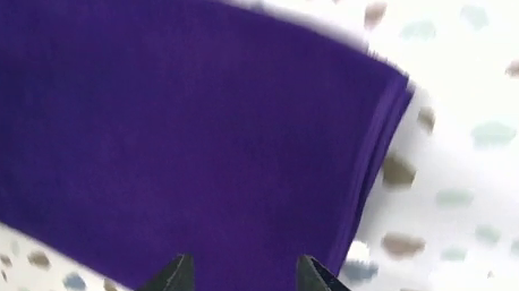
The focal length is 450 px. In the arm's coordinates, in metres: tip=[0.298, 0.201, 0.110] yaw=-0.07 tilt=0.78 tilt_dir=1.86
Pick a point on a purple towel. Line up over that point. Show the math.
Purple towel: at (137, 121)
Spot straight below the gripper: (302, 222)
Offset right in the image ≈ -0.096 m
Offset up in the image ≈ 0.052 m
Image right, in the arm's axes = (cos(yaw), sin(yaw)) = (cos(-0.07), sin(-0.07)) = (0.998, -0.070)
Image up, in the arm's axes = (-sin(yaw), cos(yaw)) = (0.070, 0.998)
Move = offset right × image right + offset up × image up = -0.096 × (0.998, -0.070) + 0.052 × (0.070, 0.998) = (-0.092, 0.059) m
Goal = tip + move = (0.298, 0.201) + (-0.092, 0.059) = (0.206, 0.260) m
Distance to move = √((-0.092)² + 0.059²) = 0.109 m
Lined up before the move (within 0.02 m)? 0.109 ≥ 0.02, so no
